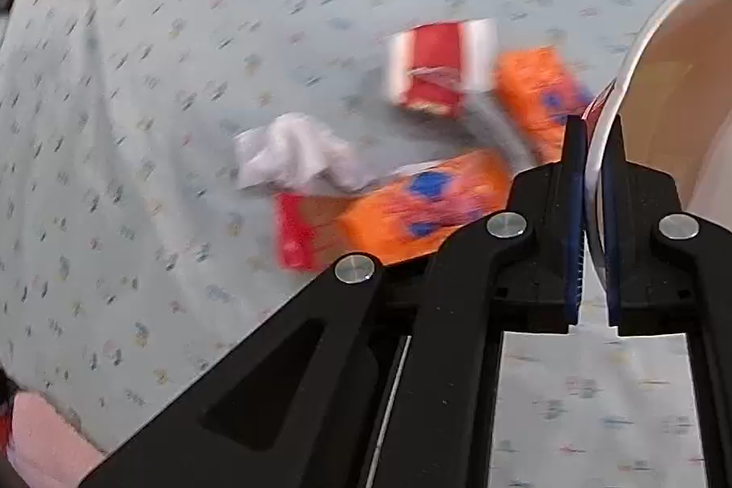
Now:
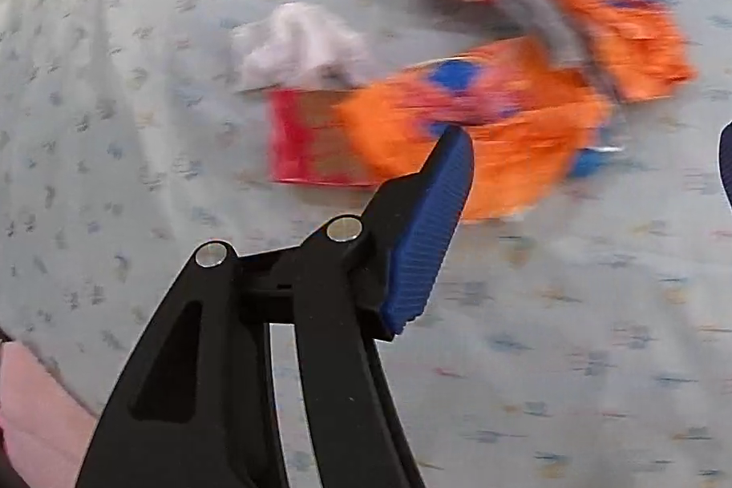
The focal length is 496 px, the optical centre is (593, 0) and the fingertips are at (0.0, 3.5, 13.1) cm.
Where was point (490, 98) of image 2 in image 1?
[458, 202]
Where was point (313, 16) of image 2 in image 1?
[307, 128]
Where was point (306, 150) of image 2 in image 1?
[309, 243]
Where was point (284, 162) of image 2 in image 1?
[289, 251]
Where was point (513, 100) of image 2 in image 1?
[477, 202]
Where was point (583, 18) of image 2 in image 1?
[534, 137]
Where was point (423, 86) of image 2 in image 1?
[406, 195]
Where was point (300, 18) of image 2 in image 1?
[295, 130]
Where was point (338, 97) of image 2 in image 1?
[336, 202]
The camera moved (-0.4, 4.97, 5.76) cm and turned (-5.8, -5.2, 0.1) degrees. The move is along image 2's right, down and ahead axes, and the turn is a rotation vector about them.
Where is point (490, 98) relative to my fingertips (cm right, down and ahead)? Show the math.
In image 1: (458, 202)
Lens distortion: too large to triangulate
Depth ≈ 27.0 cm
Right of the camera ≈ -5.8 cm
Down from the camera ≈ 5.5 cm
Offset = (right, down, depth) − fingertips = (-5.8, 5.5, 27.0) − (0.0, 3.5, 13.1) = (-5.8, 2.0, 13.9) cm
Between the fingers? no
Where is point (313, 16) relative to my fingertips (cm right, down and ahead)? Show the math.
In image 1: (307, 128)
Lens distortion: too large to triangulate
Depth ≈ 26.9 cm
Right of the camera ≈ -17.1 cm
Down from the camera ≈ 1.0 cm
Offset = (right, down, depth) − fingertips = (-17.1, 1.0, 26.9) − (0.0, 3.5, 13.1) = (-17.1, -2.5, 13.8) cm
Between the fingers? no
